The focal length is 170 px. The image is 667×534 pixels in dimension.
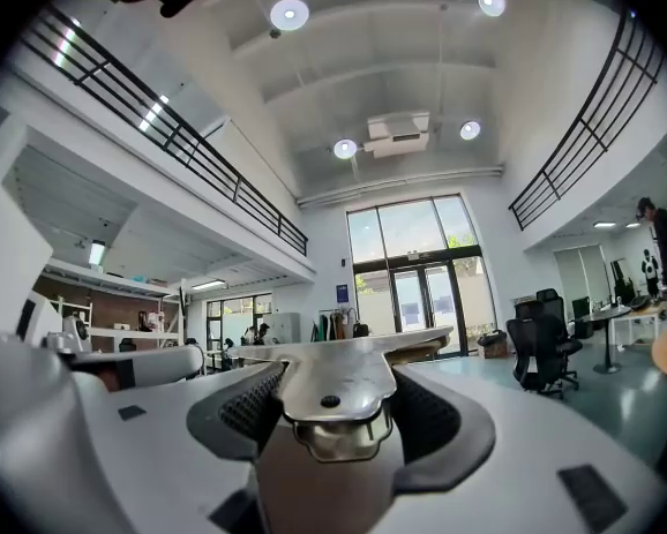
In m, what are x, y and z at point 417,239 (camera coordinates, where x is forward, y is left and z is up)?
(4.469, -2.288, 0.781)

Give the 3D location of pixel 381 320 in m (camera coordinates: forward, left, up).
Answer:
(4.151, -1.207, -1.333)

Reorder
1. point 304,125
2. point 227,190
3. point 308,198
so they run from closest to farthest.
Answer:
point 227,190
point 304,125
point 308,198

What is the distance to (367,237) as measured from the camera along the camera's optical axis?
488.8 cm

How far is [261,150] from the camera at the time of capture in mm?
3577

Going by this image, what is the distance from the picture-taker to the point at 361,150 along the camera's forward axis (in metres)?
4.454

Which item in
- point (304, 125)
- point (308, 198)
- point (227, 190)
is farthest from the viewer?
point (308, 198)

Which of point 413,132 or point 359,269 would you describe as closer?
point 413,132

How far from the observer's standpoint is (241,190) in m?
2.871

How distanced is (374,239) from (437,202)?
7.535ft

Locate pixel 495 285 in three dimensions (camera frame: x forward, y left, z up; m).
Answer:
(3.268, -3.940, -0.390)

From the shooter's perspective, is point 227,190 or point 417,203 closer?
point 227,190

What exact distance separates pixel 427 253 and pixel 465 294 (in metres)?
1.460

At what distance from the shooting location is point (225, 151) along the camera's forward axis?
103.79 inches

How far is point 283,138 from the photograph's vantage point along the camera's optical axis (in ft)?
13.015

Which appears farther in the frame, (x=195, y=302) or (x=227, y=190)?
(x=195, y=302)

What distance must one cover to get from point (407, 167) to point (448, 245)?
253.1 centimetres

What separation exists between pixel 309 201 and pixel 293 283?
2.464 meters

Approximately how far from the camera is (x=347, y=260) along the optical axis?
4.555m

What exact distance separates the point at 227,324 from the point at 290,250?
3982 mm

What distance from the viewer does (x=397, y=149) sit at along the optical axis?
3.860 metres

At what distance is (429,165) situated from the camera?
4.360 m

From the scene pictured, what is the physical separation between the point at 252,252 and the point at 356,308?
2.720 meters
